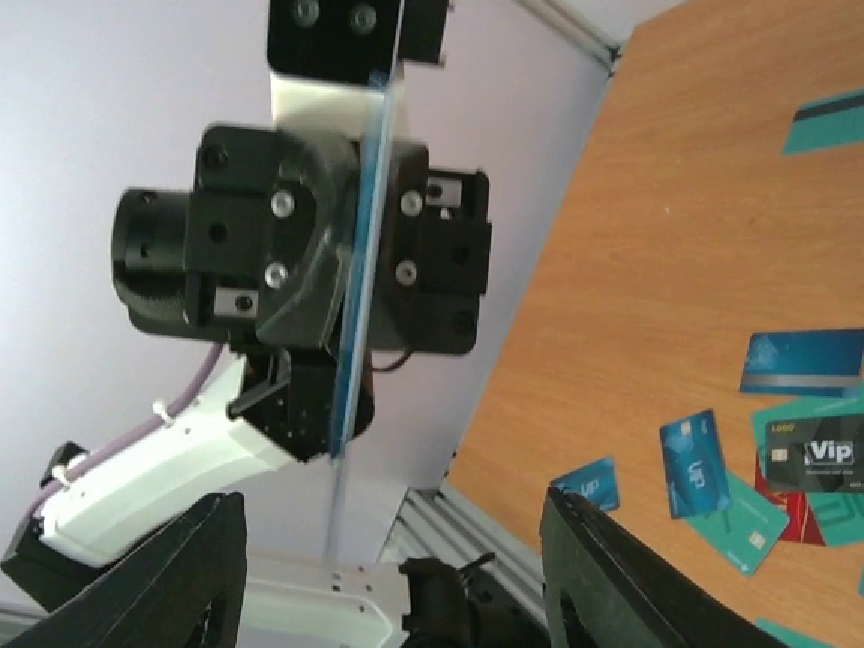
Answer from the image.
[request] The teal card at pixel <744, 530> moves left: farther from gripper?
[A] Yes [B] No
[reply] B
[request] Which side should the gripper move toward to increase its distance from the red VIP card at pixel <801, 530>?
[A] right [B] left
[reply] B
